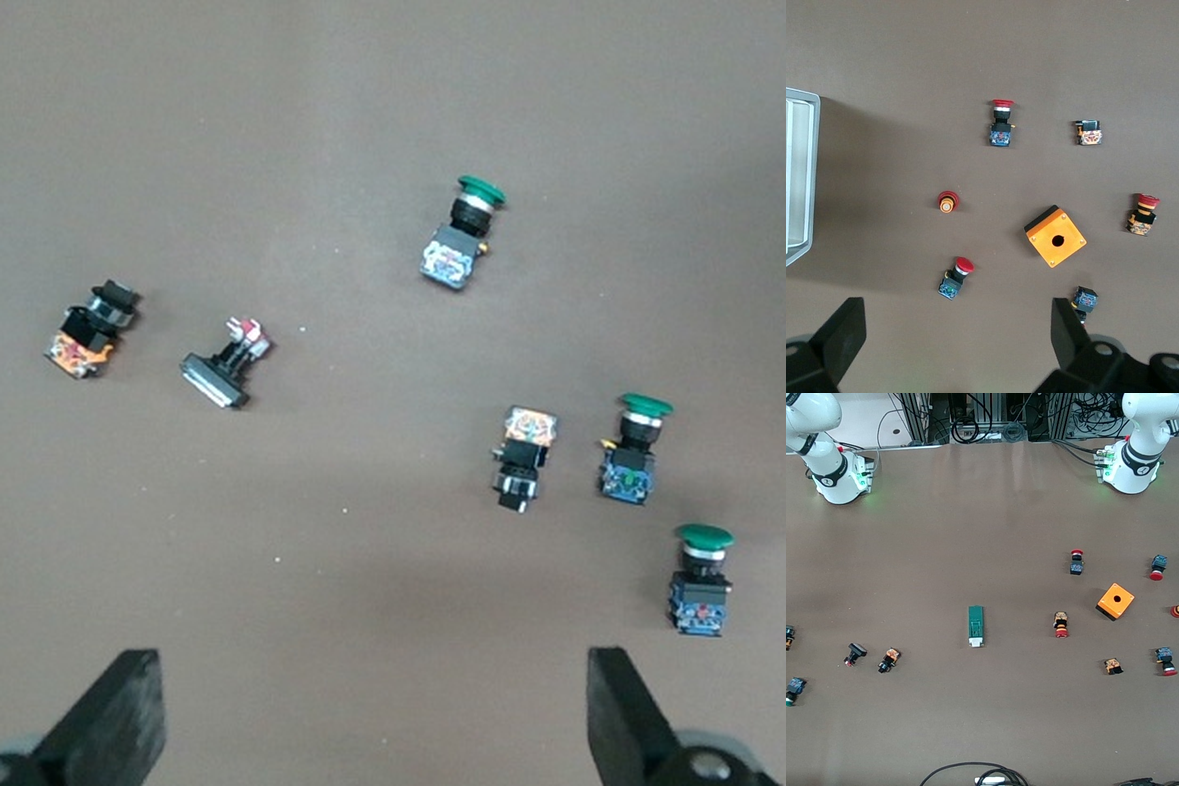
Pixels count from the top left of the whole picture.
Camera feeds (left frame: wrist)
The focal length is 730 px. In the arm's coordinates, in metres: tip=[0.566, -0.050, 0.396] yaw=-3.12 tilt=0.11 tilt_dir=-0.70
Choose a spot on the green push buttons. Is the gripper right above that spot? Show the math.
Green push buttons: at (635, 451)
Going straight down, the gripper lands at: (448, 463)
Gap right in the picture ~ 0.139 m
Gap up in the picture ~ 0.010 m
Picture right, in the arm's axes = (cos(yaw), sin(yaw)) = (cos(-3.12), sin(-3.12)) = (-1.000, -0.022)
Picture up, in the arm's axes = (-sin(yaw), cos(yaw)) = (0.022, -1.000)
Move = gap right * picture right + gap up * picture up = 0.139 * (-1.000, -0.022) + 0.010 * (0.022, -1.000) = (-0.139, -0.013) m
Target = tip + move = (0.566, -0.050) + (-0.139, -0.013) = (0.427, -0.063) m
Length of the move = sqrt((-0.139)**2 + (-0.013)**2) = 0.140 m
Lined up (within 0.02 m)? 0.140 >= 0.02, so no
